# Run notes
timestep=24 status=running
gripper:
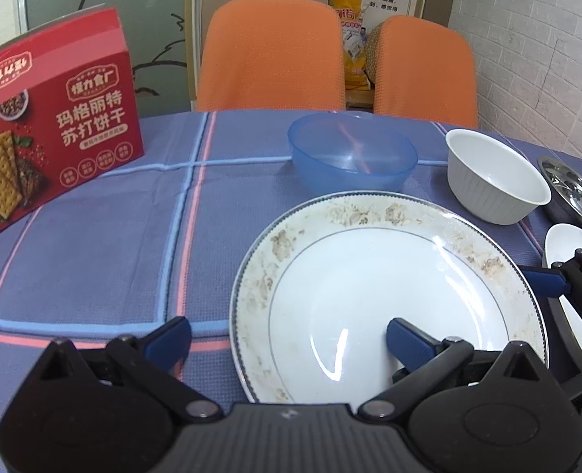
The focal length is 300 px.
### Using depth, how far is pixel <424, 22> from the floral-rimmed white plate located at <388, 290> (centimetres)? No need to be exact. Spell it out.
Eighty-eight centimetres.

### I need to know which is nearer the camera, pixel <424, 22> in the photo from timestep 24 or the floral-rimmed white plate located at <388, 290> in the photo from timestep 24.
The floral-rimmed white plate located at <388, 290> in the photo from timestep 24.

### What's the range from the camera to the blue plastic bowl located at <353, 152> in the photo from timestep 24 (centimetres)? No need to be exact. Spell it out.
Twenty-eight centimetres.

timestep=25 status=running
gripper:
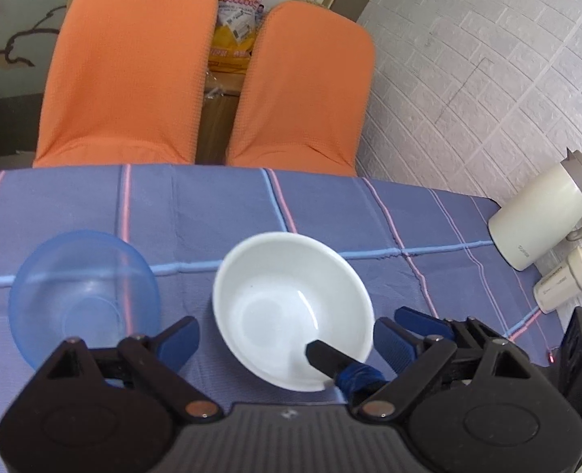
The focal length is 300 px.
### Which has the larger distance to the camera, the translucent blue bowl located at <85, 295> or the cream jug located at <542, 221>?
The cream jug.

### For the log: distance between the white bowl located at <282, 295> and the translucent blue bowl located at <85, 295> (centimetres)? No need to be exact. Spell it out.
Sixteen centimetres.

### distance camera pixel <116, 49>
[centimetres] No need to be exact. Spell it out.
Forty-five centimetres.

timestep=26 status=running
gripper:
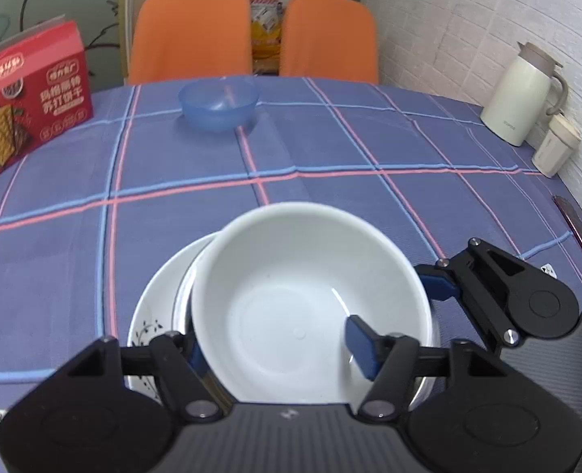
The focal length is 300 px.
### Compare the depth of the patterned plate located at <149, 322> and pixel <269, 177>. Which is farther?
Pixel <269, 177>.

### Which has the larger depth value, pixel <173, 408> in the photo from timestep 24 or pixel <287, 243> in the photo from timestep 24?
Pixel <287, 243> in the photo from timestep 24.

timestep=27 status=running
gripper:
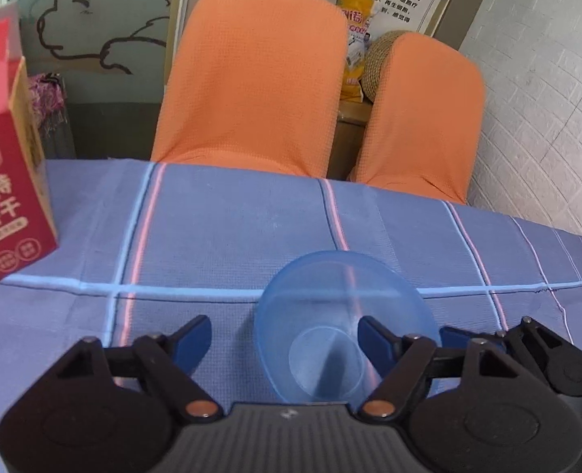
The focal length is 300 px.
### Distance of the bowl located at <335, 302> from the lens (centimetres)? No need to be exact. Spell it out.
Seventeen centimetres.

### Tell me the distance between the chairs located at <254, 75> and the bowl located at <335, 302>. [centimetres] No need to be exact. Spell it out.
Fifty-four centimetres.

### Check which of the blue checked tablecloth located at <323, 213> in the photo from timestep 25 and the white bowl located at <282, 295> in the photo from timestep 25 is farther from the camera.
The blue checked tablecloth.

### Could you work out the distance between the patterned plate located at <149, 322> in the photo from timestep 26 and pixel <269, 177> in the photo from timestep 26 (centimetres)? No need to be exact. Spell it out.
Twenty-one centimetres.

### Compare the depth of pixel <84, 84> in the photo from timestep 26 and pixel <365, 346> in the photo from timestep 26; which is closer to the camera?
Pixel <365, 346> in the photo from timestep 26.

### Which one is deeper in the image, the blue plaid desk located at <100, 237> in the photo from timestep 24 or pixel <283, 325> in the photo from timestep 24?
The blue plaid desk located at <100, 237> in the photo from timestep 24.

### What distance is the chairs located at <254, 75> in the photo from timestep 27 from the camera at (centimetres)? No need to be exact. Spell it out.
Fifty-five centimetres.

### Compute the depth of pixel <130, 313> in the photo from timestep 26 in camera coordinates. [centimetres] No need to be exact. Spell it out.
Nineteen centimetres.

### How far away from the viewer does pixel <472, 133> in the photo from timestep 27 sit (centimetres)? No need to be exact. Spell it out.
Seventy-two centimetres.

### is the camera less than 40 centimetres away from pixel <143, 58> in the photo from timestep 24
No.

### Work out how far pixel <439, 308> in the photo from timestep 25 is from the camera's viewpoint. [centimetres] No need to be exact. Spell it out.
Thirty-two centimetres.

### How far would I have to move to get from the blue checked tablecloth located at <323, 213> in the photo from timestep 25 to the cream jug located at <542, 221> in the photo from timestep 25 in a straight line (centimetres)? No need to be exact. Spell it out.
Forty-two centimetres.

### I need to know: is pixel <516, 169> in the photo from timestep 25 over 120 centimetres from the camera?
No.

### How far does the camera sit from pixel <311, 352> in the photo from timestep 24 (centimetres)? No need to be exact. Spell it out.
Fourteen centimetres.

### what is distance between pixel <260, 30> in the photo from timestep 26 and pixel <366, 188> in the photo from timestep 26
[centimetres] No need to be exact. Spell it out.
One hundred eight centimetres.

